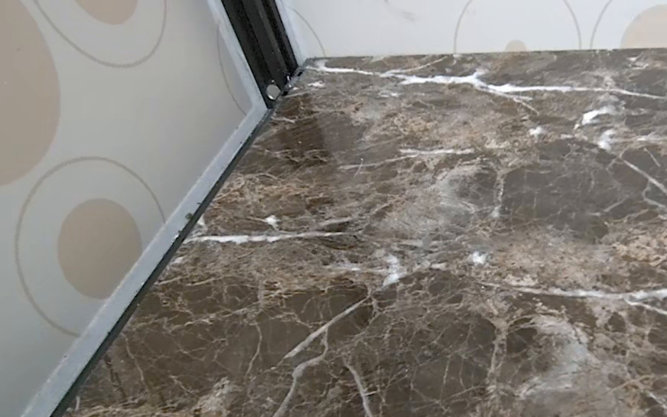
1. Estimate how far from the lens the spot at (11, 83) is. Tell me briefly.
33.0 cm, roughly.
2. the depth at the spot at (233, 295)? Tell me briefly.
Depth: 27.9 cm.
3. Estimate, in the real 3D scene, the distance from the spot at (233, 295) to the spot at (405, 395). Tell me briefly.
11.1 cm
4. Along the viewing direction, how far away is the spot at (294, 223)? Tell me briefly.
Roughly 30.8 cm from the viewpoint.
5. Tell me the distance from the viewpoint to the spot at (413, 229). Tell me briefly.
Roughly 27.6 cm.
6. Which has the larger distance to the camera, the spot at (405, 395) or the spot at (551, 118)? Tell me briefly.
The spot at (551, 118) is the more distant one.
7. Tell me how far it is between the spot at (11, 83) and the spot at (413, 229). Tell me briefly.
Just about 21.9 cm.
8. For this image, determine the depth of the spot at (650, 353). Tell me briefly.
It's about 18.0 cm away.
